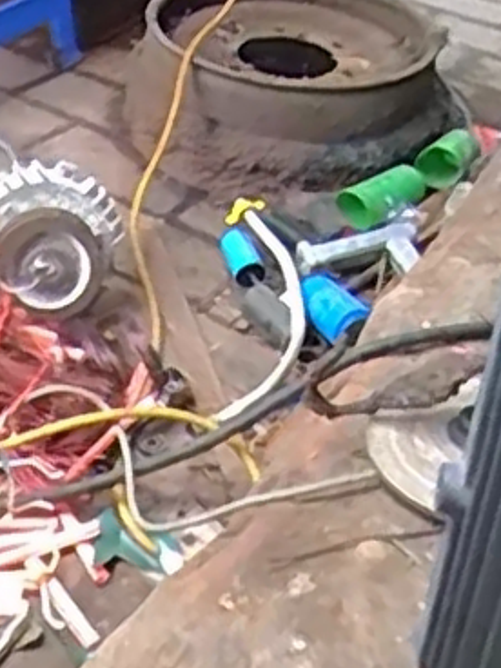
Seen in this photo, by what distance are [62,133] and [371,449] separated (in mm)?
981

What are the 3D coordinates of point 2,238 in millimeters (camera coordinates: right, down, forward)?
(-254, -98, 1072)

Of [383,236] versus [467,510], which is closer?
[467,510]

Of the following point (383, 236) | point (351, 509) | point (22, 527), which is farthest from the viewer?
point (383, 236)

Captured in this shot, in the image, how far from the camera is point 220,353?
1.142 metres

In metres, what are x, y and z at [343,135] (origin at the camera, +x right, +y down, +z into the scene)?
(0.125, -0.267, 1.423)

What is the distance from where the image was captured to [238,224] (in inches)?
53.12

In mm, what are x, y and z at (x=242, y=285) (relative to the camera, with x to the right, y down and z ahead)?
(-10, -56, 1230)

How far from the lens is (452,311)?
3.097ft

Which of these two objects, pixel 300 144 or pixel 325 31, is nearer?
pixel 300 144

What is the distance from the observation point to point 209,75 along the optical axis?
1399 millimetres

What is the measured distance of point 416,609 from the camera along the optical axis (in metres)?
0.687

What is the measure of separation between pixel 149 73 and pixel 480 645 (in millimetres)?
1120

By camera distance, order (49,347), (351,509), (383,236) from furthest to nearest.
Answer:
(383,236) → (49,347) → (351,509)

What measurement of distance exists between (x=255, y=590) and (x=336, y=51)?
1102mm

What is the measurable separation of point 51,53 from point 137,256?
68.6 cm

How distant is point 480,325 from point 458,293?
6.2cm

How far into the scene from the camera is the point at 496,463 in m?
0.522

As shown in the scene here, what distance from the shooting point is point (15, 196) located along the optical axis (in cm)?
110.8

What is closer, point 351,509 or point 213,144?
point 351,509

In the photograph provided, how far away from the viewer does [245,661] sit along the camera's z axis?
0.638m

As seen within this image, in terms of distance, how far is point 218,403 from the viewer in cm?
107.5

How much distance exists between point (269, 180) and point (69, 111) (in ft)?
1.389
